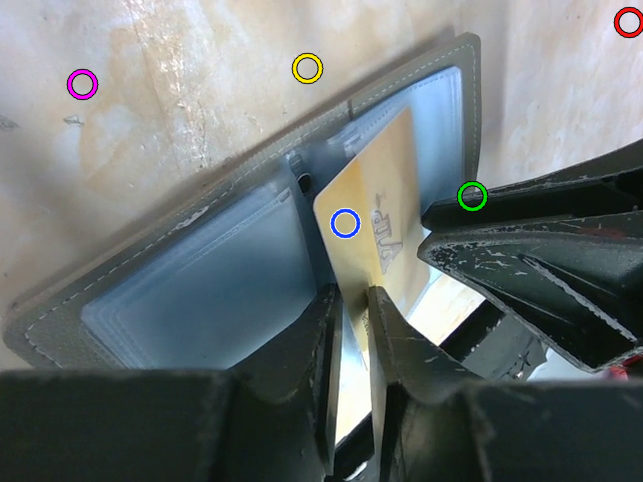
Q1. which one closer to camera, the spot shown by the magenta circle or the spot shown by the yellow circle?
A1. the spot shown by the magenta circle

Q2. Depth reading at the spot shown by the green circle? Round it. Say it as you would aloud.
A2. six inches

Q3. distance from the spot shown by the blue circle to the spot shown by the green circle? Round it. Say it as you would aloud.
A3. two inches

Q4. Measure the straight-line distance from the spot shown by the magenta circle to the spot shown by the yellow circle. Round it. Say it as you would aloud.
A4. two inches

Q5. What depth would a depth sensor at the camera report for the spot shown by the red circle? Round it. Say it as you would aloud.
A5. ten inches

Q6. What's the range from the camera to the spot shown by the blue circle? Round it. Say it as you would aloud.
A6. five inches

